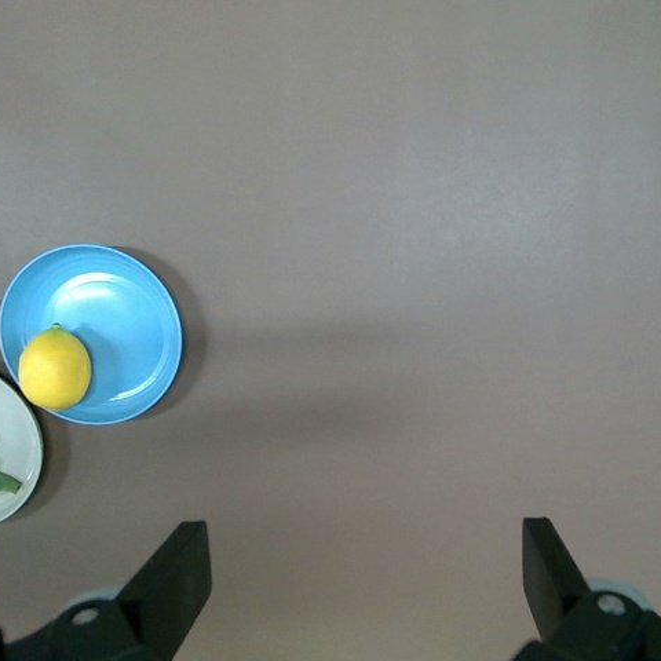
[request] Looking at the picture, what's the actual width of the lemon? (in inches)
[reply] That'd be about 3.0 inches.
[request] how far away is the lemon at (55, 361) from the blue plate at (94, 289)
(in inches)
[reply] Somewhere around 3.6 inches.
